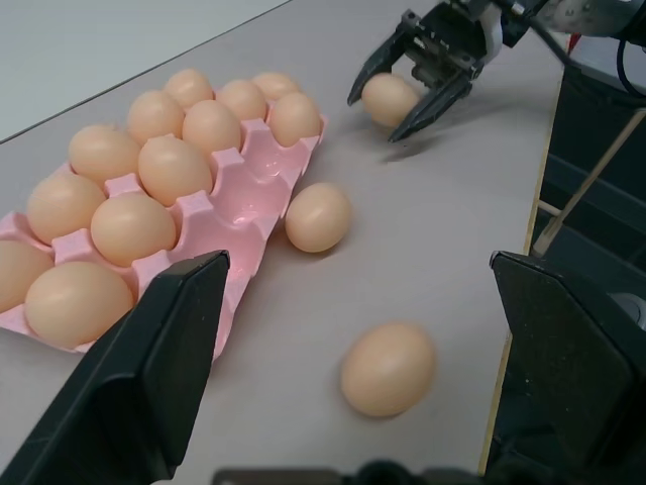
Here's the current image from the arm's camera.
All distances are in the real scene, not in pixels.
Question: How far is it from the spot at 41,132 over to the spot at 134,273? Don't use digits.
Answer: nineteen centimetres

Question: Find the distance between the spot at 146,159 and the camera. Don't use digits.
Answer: twenty-two centimetres

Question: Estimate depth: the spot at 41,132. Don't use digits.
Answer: thirty centimetres

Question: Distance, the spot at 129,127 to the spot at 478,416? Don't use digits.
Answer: twenty-seven centimetres

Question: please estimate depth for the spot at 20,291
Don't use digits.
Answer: eighteen centimetres

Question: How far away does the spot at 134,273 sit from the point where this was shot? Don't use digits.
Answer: nineteen centimetres

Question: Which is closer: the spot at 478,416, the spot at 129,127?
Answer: the spot at 478,416

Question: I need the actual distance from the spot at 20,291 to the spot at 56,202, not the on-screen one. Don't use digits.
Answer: five centimetres

